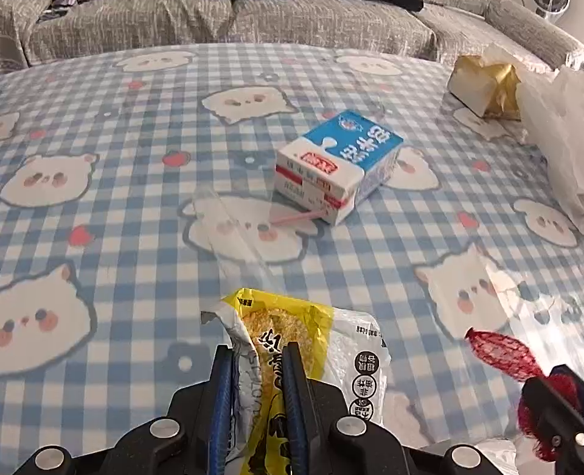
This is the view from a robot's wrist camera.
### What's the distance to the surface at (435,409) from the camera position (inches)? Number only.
8.3

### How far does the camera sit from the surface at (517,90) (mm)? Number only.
414

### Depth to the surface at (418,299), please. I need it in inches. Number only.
10.5

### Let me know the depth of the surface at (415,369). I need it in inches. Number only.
9.0

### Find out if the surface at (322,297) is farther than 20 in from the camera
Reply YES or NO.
NO

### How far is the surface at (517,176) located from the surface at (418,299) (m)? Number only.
0.273

